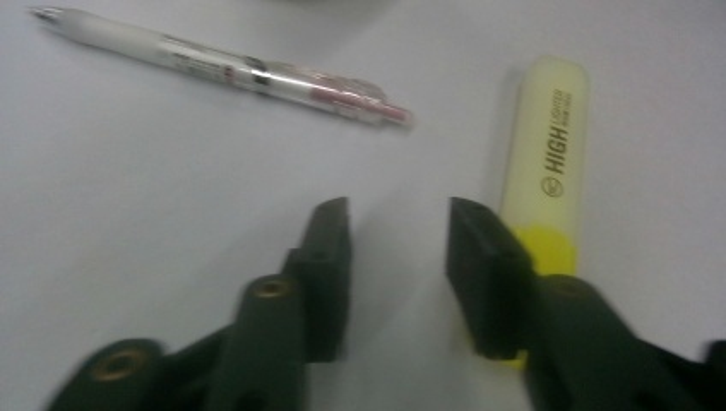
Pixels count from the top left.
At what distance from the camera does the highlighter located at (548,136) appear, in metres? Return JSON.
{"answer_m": 0.13}
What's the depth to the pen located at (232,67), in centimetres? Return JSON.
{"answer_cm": 14}
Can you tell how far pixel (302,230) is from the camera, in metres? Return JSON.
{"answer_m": 0.12}
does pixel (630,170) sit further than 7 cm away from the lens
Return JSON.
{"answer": true}
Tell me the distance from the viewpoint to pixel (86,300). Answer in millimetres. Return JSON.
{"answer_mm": 107}
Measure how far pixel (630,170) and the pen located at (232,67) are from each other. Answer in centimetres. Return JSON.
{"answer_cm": 16}
